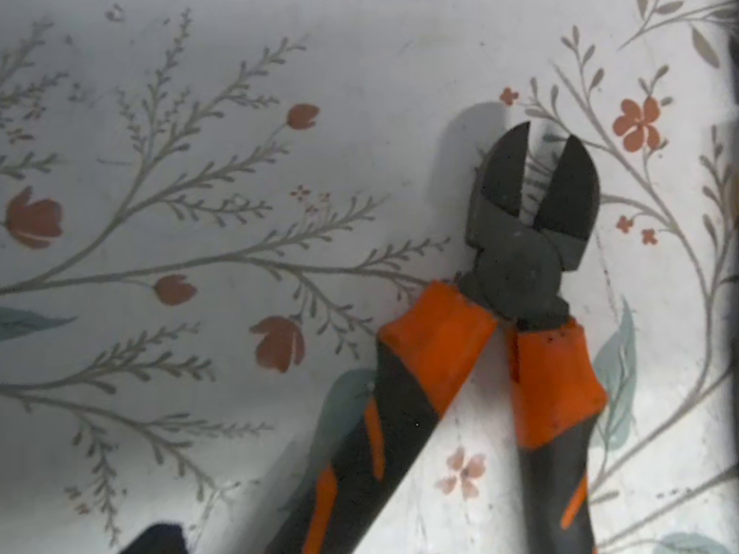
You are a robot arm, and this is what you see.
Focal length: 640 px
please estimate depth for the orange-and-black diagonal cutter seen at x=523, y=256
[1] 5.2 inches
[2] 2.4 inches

1

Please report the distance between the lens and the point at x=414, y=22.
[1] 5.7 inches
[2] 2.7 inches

1

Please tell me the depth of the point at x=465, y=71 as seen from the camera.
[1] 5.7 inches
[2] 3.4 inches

1

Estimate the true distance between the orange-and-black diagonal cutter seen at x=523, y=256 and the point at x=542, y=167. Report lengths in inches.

1.0 inches.

